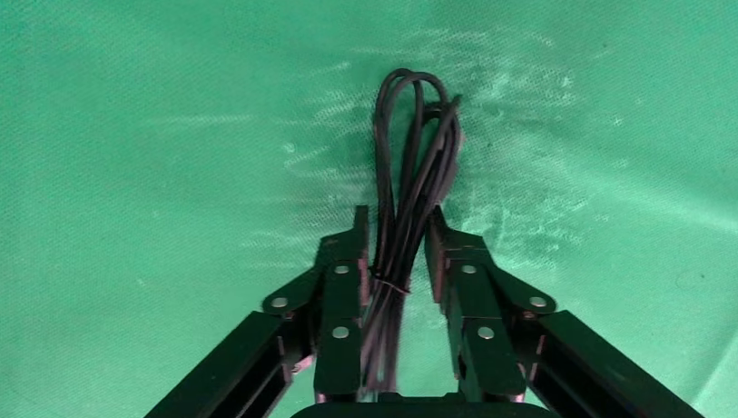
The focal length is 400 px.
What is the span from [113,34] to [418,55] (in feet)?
0.363

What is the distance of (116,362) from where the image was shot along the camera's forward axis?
0.178 meters

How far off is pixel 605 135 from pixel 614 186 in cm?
2.4

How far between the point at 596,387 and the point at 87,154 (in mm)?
180

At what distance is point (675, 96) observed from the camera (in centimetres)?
16.6

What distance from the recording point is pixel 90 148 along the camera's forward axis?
0.499 ft

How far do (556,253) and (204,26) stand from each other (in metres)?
0.175

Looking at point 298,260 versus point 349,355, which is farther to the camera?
point 298,260

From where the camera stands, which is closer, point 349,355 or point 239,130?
point 349,355

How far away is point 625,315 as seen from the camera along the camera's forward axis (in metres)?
0.196

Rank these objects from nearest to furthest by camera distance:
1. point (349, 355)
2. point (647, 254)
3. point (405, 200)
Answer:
point (349, 355)
point (405, 200)
point (647, 254)

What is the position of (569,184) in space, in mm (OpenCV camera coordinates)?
(89, -11, 173)

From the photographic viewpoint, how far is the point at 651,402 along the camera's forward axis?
0.228ft

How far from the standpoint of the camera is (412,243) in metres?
0.145

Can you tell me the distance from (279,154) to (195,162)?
3.3cm

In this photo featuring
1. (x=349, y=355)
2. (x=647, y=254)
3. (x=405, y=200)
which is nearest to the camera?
(x=349, y=355)

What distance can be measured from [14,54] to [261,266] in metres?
0.115

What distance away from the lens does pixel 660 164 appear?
174 mm

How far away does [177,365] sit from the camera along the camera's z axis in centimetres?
18.1

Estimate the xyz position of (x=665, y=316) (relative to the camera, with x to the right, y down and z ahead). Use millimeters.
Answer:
(154, 56, 199)

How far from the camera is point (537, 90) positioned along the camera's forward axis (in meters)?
0.161

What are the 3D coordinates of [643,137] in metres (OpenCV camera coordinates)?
(0.120, -0.031, 0.170)
